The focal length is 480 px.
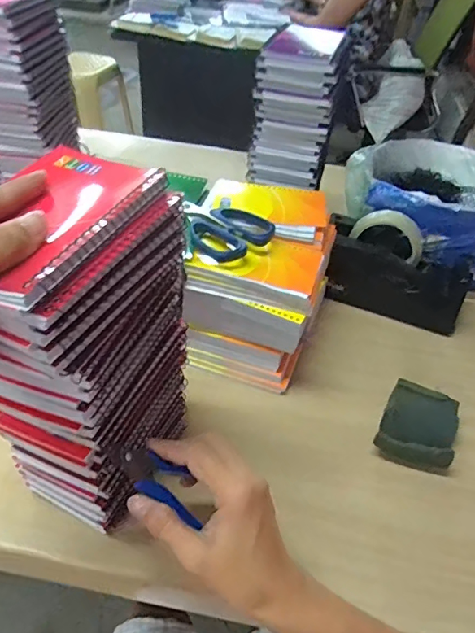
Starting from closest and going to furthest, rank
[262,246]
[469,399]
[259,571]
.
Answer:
[259,571]
[262,246]
[469,399]

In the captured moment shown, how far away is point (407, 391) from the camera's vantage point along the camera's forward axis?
0.526 m

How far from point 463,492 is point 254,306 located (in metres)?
0.278

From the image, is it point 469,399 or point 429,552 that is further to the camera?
point 469,399

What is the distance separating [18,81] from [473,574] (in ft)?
2.472

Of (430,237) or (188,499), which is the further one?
(430,237)

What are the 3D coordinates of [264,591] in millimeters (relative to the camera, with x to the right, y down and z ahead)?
(17, 175, 306)

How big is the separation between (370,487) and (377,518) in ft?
0.097

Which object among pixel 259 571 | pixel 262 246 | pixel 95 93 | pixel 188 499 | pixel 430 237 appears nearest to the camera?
pixel 259 571

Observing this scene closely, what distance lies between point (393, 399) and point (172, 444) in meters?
0.287

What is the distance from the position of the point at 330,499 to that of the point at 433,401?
162 millimetres

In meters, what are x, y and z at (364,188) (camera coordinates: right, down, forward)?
(0.179, -0.180, 0.677)

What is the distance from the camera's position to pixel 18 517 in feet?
1.401

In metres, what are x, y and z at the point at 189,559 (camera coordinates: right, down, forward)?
(-0.030, 0.154, 0.305)

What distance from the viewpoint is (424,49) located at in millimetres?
2479

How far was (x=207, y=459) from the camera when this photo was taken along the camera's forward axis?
1.078ft

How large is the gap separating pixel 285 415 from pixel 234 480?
213 millimetres

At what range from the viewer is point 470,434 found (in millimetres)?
530

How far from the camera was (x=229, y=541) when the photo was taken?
308 millimetres

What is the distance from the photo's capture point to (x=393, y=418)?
519mm

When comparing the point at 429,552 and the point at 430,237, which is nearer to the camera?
the point at 429,552

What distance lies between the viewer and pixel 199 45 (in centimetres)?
221.8

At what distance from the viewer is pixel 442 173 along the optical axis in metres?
0.826
